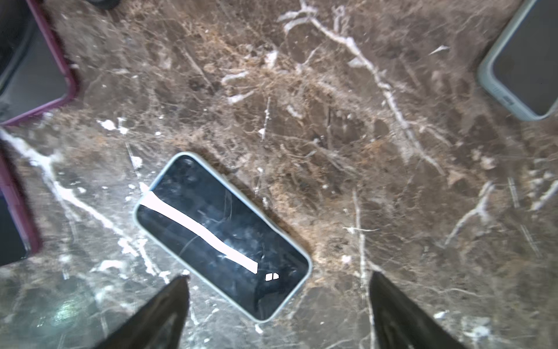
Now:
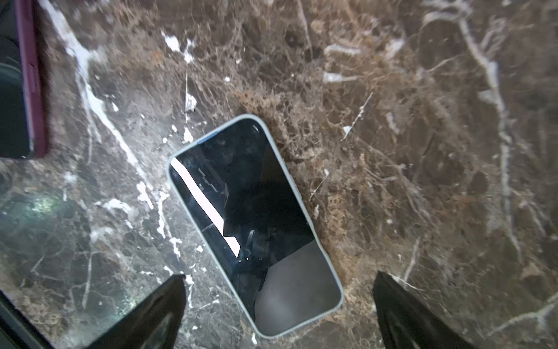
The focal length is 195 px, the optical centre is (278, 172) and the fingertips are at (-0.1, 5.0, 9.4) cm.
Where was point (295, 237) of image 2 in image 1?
[253, 230]
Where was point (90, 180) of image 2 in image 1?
[81, 254]
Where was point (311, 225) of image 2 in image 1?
[263, 216]
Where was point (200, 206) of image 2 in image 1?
[170, 237]
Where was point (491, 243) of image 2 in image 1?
[412, 169]
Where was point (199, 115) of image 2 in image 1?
[147, 168]
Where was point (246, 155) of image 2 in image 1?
[190, 183]
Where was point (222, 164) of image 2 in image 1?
[174, 197]
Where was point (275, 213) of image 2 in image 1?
[229, 217]
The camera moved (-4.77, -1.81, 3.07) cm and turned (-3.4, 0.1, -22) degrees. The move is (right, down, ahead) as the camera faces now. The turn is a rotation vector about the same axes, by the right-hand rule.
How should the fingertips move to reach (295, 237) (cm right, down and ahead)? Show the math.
Match in image 1: (253, 230)
Lens distortion: small
Without the rotation = (253, 230) rotated by (3.4, -0.1, 22) degrees = (236, 205)
Disparity in x = 236 - 295 = -59 px
Pixels from centre = 236 - 278 = -42 px
Depth = (focal length * move right - pixels from centre * move ahead) / disparity = (195 * (-4.77) - (-42) * 3.07) / (-59) = (-930.15 - (-128.94)) / (-59) = -801.21 / (-59) = 13.6 cm
Right of the camera ≈ 1.1 cm
Down from the camera ≈ 4.2 cm
Offset = (right, down, depth) - fingertips = (1.1, 4.2, 13.6) - (-0.1, 5.0, 9.4) = (1.2, -0.8, 4.2) cm
Between the fingers? no
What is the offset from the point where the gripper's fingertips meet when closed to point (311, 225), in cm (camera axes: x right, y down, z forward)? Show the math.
Match in image 1: (263, 216)
Lens distortion: small
Without the rotation = (263, 216) rotated by (3.4, -0.1, 22) degrees = (250, 196)
Disparity in x = 250 - 311 = -61 px
Pixels from centre = 250 - 278 = -28 px
Depth = (focal length * move right - pixels from centre * move ahead) / disparity = (195 * (-4.77) - (-28) * 3.07) / (-61) = (-930.15 - (-85.96)) / (-61) = -844.19 / (-61) = 13.8 cm
Right of the camera ≈ 2.3 cm
Down from the camera ≈ 3.5 cm
Offset = (right, down, depth) - fingertips = (2.3, 3.5, 13.8) - (-0.1, 5.0, 9.4) = (2.4, -1.5, 4.4) cm
Between the fingers? no
